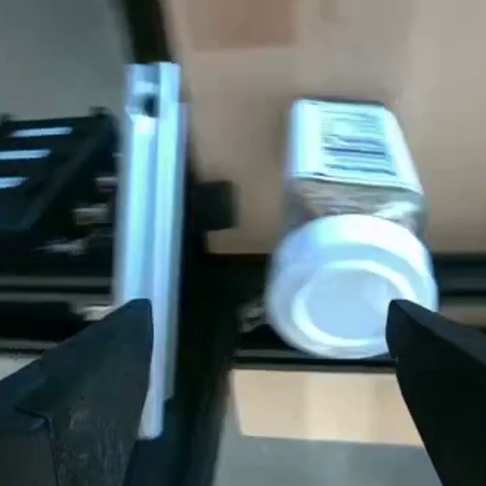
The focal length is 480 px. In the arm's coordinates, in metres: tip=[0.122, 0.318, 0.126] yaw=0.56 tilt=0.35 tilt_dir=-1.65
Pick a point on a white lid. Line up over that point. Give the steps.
White lid: at (352, 265)
Where the gripper would land: (299, 184)
Offset right in the image ≈ 0.018 m
Offset up in the image ≈ -0.005 m
Image right, in the arm's axes = (cos(yaw), sin(yaw)) = (cos(0.56), sin(0.56)) = (0.847, 0.531)
Image up, in the arm's axes = (-sin(yaw), cos(yaw)) = (-0.531, 0.847)
Move = offset right · image right + offset up · image up = 0.018 · (0.847, 0.531) + (-0.005) · (-0.531, 0.847) = (0.018, 0.005) m
Target = tip + move = (0.122, 0.318) + (0.018, 0.005) = (0.140, 0.323) m
Length of the move = √(0.018² + 0.005²) = 0.019 m
Already lined up (within 0.02 m)? 0.019 < 0.02, so yes
